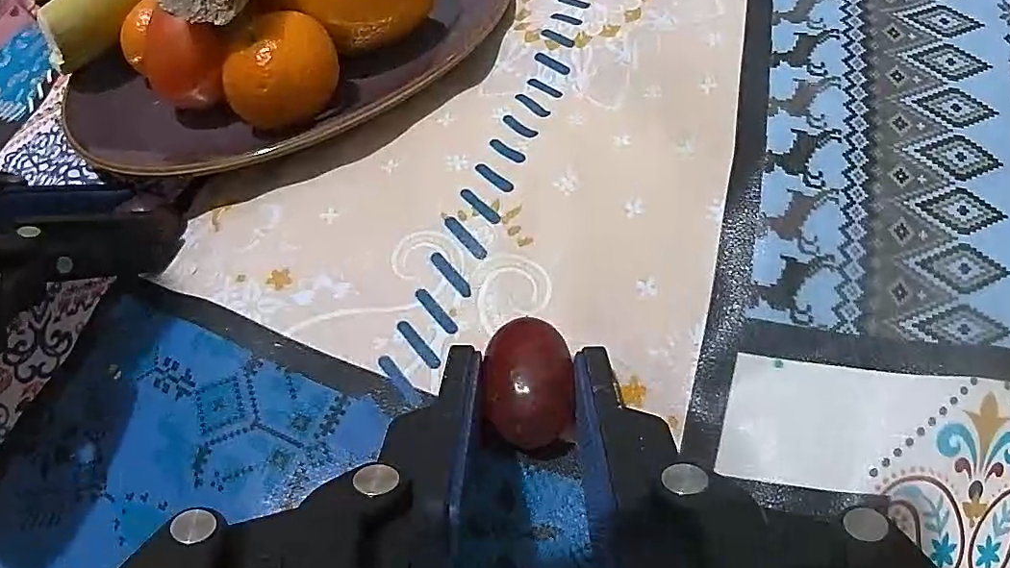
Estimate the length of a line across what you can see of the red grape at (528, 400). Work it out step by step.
Physical span ≈ 2.8 cm
Edge pixels: (528, 317), (528, 454)
Span in pixels = 454 - 317 = 137 px
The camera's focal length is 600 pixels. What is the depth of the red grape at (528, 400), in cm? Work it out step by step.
Depth = focal length × physical span / span in pixels = 600 × 2.8 / 137 = 12.3 cm
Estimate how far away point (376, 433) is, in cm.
12.2
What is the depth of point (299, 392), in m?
0.129
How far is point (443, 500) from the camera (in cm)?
7.6
